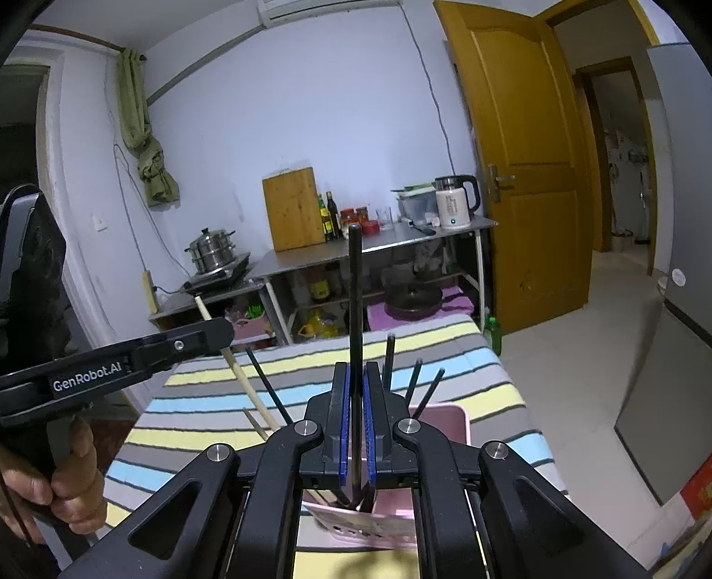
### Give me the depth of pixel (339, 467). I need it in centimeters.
Maybe 6.5 cm.

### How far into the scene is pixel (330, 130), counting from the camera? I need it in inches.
Around 56.2 in.

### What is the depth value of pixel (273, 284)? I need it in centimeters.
About 132.3 cm.

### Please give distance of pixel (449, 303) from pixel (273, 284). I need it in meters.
Around 0.882 m, point to point.

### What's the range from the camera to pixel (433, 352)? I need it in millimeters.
Maybe 508 mm.

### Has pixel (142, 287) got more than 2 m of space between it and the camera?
No

